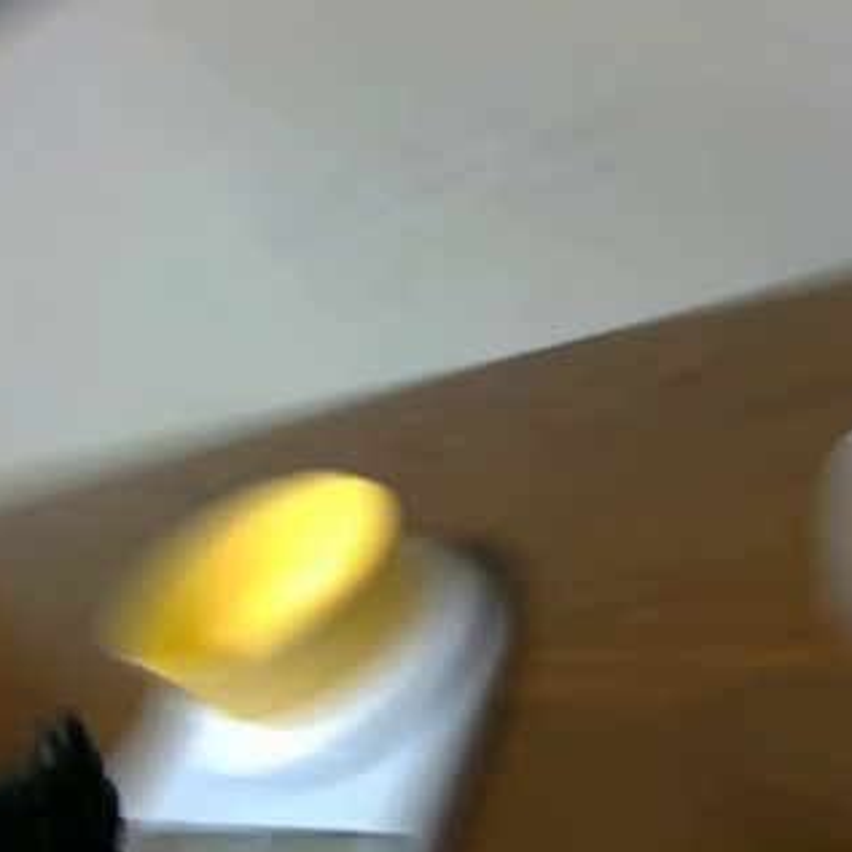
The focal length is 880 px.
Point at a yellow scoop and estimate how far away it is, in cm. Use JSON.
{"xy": [264, 643], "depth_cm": 31.9}
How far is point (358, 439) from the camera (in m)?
0.62
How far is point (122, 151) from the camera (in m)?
0.65
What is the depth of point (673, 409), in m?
0.51
